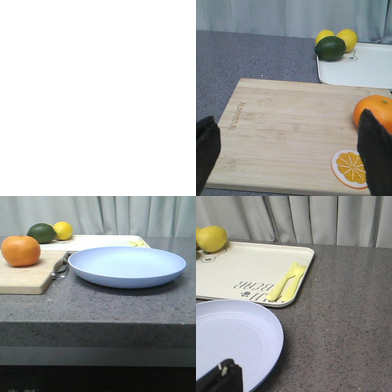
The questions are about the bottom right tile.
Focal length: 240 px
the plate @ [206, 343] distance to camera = 397 millimeters
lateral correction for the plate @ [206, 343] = left
